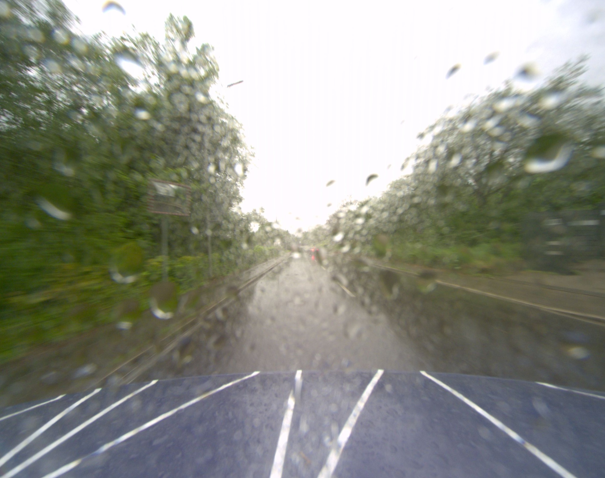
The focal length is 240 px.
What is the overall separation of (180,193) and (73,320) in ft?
13.3

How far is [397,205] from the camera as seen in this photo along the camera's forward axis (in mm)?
23807

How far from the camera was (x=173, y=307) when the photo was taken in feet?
21.1

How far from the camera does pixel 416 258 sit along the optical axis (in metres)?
15.2

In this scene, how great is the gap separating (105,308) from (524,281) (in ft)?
42.2

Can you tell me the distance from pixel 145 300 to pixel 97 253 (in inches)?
63.1

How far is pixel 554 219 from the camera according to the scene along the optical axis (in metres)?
9.81

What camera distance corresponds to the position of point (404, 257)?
54.2 feet

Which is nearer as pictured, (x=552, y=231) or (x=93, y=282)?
(x=93, y=282)

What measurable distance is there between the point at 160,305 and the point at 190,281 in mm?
2114

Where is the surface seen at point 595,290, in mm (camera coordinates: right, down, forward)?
(8439, 1480, 6985)

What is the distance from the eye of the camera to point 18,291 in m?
4.12

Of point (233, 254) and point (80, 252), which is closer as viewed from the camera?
point (80, 252)

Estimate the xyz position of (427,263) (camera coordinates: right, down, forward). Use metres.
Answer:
(6.79, 1.35, 13.10)

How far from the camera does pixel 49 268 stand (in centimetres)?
487

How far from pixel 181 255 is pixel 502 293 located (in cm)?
1212

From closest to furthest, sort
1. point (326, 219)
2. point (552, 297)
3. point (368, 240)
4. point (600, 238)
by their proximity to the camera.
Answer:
1. point (552, 297)
2. point (600, 238)
3. point (368, 240)
4. point (326, 219)

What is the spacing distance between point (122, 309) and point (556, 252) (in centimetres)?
1343

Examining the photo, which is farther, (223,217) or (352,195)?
(352,195)

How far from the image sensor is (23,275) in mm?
3926

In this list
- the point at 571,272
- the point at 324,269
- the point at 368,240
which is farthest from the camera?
the point at 368,240

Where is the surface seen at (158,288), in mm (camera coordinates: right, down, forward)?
(-4133, 1424, 6795)

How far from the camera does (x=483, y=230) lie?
13.1 m
